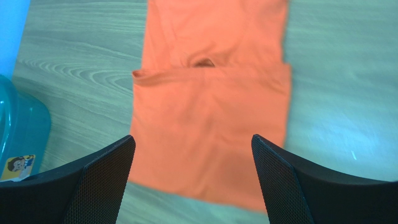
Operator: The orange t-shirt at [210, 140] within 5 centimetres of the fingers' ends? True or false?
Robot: false
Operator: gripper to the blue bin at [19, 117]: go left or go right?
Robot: Going by the photo, left.
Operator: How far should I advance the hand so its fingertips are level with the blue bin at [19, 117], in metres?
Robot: Approx. 0.133 metres.
